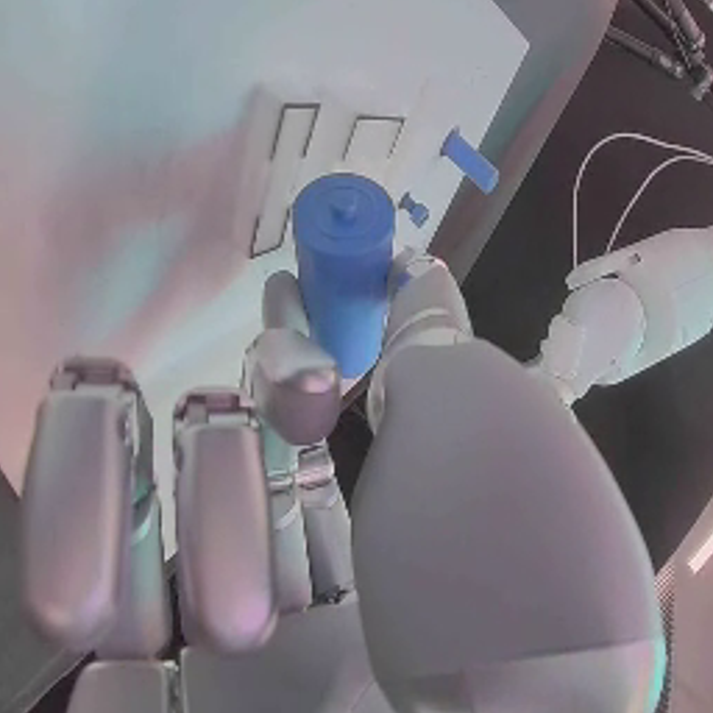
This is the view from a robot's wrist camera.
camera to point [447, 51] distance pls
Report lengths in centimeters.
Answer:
Maybe 18.7 centimeters.
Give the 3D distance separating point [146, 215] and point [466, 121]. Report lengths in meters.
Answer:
roughly 0.247 meters
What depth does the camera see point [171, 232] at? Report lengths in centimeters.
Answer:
Its depth is about 12.4 centimeters.
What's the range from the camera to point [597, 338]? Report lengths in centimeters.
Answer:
32.7 centimeters or so.
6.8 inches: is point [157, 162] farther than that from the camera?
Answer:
no
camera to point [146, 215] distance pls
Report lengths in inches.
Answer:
I'd estimate 4.4 inches.
